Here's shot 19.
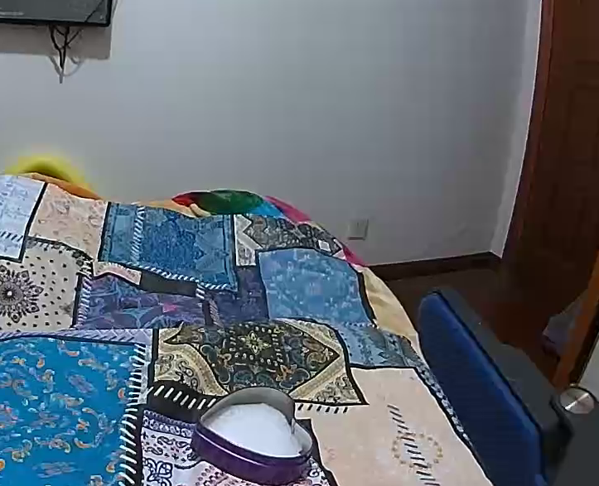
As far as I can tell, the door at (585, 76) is 1.88m from the camera.
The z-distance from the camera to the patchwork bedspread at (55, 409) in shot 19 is 0.42m.
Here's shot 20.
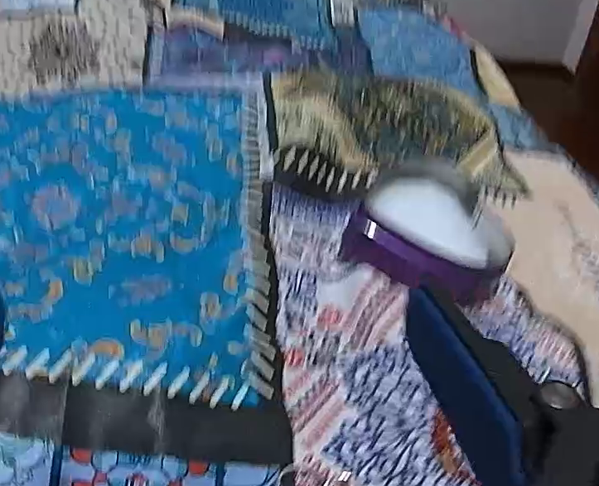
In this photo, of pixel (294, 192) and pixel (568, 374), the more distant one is pixel (294, 192).
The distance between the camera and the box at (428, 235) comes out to 0.30m.
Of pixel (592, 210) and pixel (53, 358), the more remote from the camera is pixel (592, 210).
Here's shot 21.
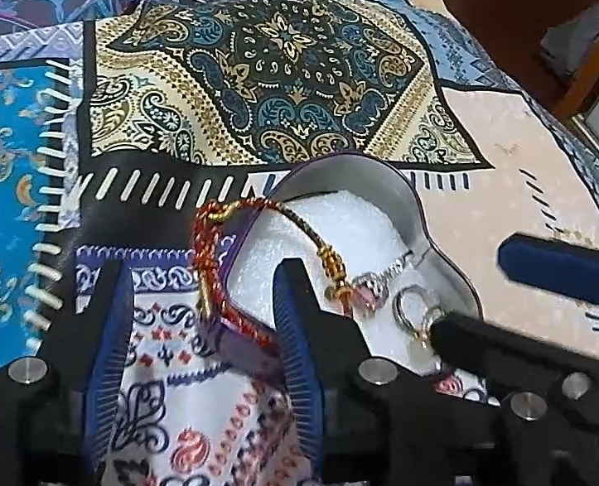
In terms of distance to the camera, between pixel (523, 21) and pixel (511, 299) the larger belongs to pixel (523, 21).
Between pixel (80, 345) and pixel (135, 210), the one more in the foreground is pixel (80, 345).
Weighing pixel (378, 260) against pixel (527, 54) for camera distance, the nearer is pixel (378, 260).
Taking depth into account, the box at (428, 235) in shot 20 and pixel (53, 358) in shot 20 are 0.21m apart.
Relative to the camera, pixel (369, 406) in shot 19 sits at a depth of 0.54m.
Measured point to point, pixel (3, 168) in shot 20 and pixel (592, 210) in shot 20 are 0.49m apart.
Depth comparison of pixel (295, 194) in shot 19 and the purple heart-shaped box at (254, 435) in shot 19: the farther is pixel (295, 194) in shot 19.
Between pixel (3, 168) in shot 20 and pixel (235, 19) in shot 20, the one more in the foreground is pixel (3, 168) in shot 20.
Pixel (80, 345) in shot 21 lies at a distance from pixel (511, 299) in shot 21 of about 0.22m.
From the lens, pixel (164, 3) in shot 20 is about 0.63m away.
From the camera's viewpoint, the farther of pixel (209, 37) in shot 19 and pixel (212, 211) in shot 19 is pixel (209, 37) in shot 19.
